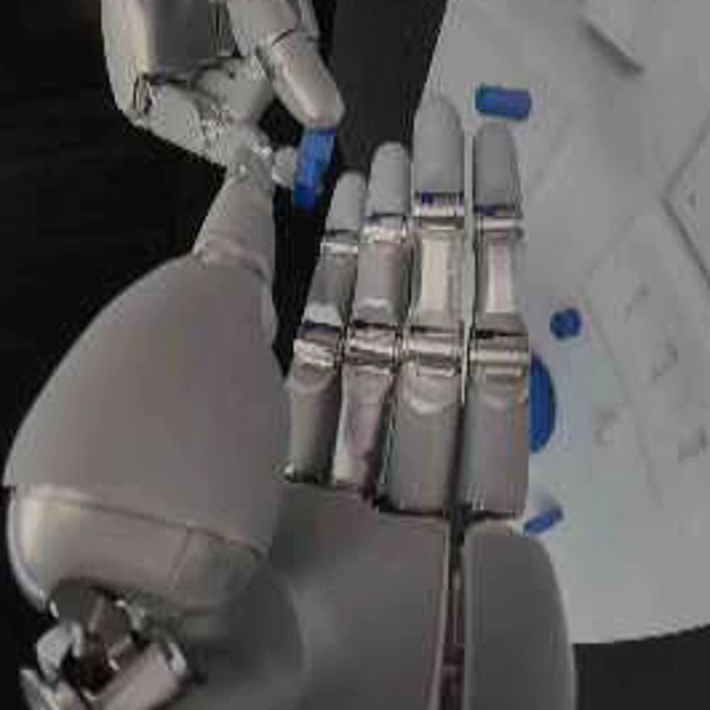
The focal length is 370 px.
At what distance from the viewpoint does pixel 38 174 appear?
2.646 feet

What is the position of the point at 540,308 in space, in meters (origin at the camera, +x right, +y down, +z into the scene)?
(0.133, -0.021, 0.247)

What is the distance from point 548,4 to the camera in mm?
177

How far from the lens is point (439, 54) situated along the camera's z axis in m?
0.28

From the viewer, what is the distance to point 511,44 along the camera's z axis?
0.21m

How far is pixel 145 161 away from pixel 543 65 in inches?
43.71

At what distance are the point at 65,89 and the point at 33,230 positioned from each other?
631 mm

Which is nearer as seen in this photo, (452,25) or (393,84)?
(452,25)

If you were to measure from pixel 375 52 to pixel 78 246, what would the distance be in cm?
85.4

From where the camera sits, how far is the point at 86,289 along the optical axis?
2.371 ft

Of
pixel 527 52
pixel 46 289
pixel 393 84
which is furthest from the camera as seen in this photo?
pixel 46 289

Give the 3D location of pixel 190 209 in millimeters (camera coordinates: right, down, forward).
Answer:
(-438, -312, 869)

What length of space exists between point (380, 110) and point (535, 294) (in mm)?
307

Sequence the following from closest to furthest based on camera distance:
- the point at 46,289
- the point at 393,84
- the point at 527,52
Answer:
1. the point at 527,52
2. the point at 393,84
3. the point at 46,289

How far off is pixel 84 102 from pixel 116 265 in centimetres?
75.5

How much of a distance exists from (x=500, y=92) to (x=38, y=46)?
61.26 inches

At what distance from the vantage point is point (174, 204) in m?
0.88

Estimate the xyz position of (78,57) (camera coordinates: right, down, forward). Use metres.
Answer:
(-0.991, -0.876, 0.866)

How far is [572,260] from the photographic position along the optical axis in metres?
0.21

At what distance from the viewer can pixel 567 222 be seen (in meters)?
0.21

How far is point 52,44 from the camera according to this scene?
0.78 meters

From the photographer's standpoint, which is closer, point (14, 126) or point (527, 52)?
point (527, 52)

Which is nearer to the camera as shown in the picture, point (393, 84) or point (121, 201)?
point (393, 84)
